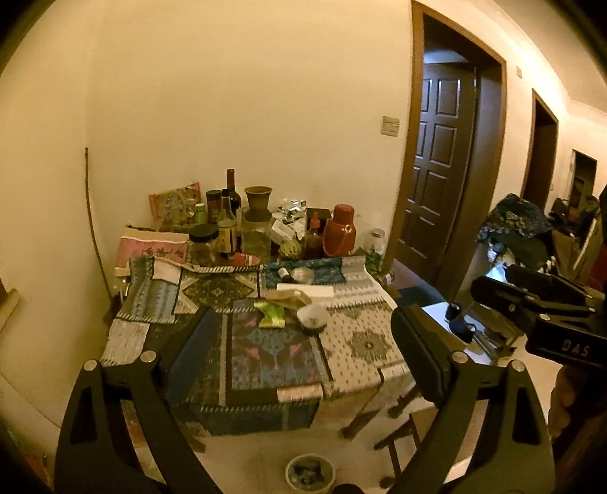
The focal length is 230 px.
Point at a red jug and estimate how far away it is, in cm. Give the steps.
Pixel: (340, 232)
Endpoints: (339, 204), (339, 256)
Apparent size = 256 - 204 = 52 px
Real size ≈ 16.1 cm
Depth = focal length × real size / apparent size = 230 × 16.1 / 52 = 71.2 cm
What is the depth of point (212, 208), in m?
0.792
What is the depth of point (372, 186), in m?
1.035
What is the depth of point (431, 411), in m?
0.523
